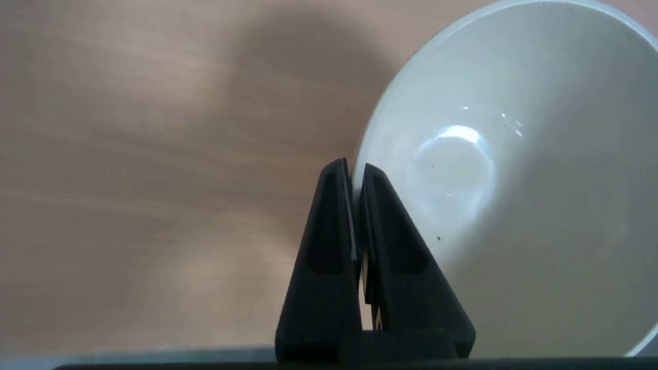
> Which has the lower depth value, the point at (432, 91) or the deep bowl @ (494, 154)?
The point at (432, 91) is the nearer one.
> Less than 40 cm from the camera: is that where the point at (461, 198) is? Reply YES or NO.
YES.
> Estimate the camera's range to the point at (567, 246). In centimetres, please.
Roughly 15.4 cm from the viewpoint.
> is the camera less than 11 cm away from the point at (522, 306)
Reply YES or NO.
NO.
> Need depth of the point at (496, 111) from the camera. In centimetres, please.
Maybe 15.6 cm.
